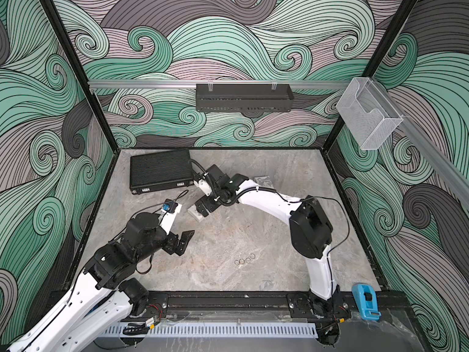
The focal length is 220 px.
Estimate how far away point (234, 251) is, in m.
0.872
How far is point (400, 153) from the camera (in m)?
0.798
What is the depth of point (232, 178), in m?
0.687
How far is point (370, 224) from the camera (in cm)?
94.1
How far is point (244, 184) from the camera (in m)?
0.651
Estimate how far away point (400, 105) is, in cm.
79.4
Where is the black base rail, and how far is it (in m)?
(299, 302), 0.748 m
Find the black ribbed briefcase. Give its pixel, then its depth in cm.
(149, 173), 105.0 cm
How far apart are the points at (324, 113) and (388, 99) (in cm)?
31.3
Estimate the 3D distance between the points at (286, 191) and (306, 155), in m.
0.287
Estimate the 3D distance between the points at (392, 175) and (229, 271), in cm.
70.7
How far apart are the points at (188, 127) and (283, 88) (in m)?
0.498
